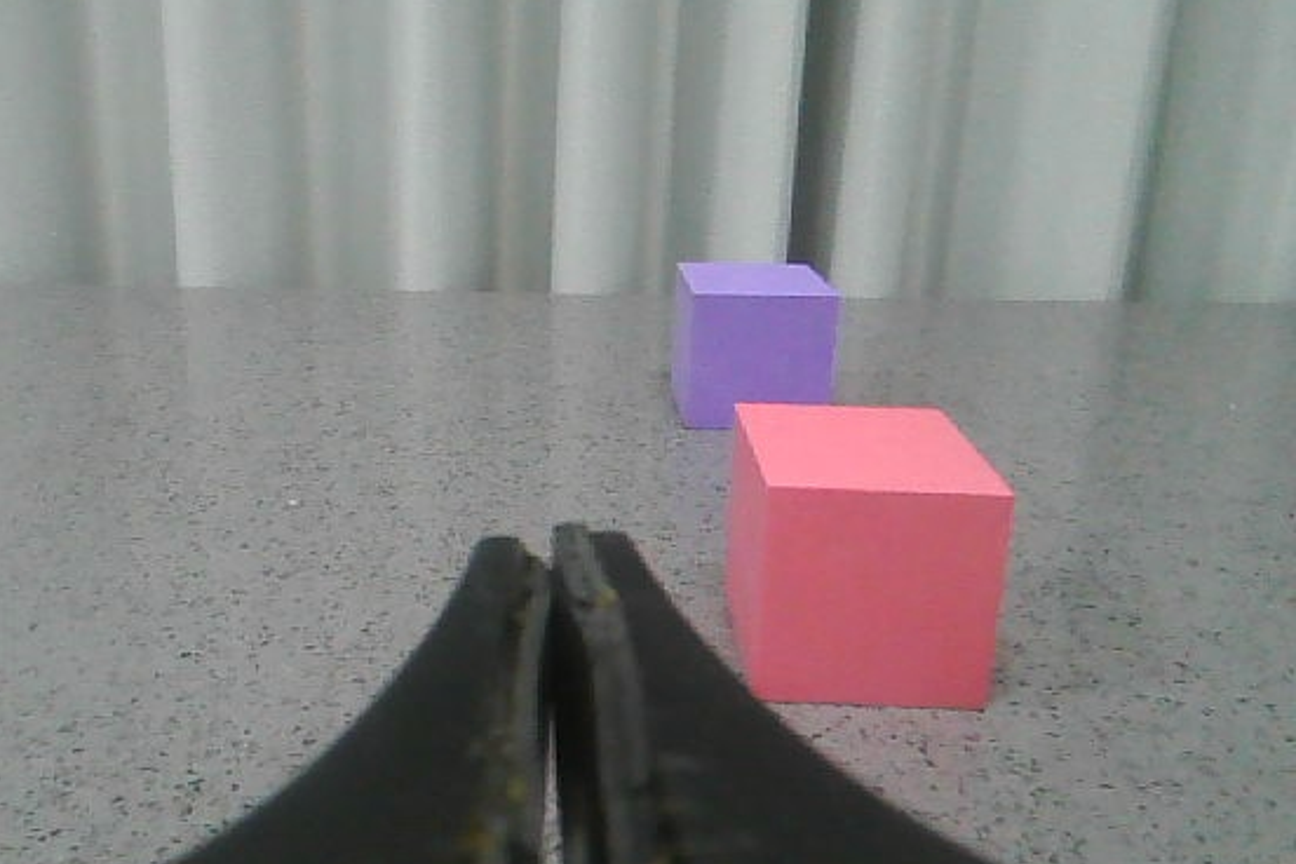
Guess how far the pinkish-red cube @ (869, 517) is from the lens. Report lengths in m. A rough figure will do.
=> The pinkish-red cube @ (869, 517) sits 0.28 m from the camera.
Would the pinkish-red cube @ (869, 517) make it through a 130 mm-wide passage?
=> Yes.
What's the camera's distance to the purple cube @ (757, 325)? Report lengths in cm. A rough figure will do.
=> In this image, the depth of the purple cube @ (757, 325) is roughly 47 cm.
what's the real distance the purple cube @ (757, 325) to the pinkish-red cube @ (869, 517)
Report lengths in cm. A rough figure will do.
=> The direct distance between the purple cube @ (757, 325) and the pinkish-red cube @ (869, 517) works out to 20 cm.
